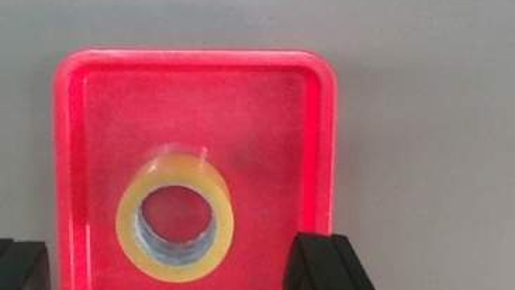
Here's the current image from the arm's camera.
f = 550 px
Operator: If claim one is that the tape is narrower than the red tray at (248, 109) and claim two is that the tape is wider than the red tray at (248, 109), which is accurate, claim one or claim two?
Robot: Claim one
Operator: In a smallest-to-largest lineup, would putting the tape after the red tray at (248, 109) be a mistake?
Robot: Yes
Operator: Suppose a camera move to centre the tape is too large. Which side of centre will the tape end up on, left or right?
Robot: Right
